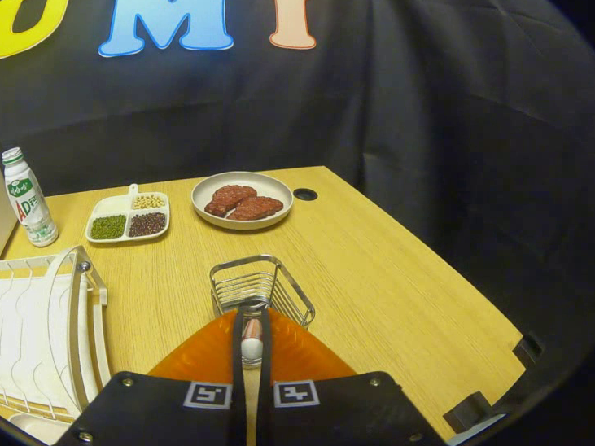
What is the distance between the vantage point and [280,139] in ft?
2.431

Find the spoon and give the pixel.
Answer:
(251,347)

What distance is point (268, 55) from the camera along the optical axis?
575mm

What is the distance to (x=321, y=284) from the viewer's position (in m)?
0.348

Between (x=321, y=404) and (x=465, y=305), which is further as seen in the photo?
(x=465, y=305)

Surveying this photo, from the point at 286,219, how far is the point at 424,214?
1.800 feet

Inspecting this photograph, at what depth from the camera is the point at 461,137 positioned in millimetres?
620

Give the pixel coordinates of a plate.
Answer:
[41,426]

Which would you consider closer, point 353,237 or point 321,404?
point 321,404

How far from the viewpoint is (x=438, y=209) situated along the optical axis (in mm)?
758

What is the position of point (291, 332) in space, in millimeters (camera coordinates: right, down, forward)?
(-1, 59, 115)

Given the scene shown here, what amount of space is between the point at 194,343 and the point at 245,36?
0.739 m

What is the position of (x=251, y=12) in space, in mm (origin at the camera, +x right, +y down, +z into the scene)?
(-87, -625, 474)

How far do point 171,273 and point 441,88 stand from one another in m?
0.864

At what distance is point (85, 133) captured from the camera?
0.450 meters

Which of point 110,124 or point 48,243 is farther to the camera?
point 110,124

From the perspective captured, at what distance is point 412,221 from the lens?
846 mm

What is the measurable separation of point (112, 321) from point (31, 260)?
136 mm

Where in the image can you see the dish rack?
[5,321]

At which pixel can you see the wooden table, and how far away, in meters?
(379, 271), 0.379 meters

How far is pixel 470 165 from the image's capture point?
2.049 ft

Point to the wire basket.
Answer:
[261, 289]
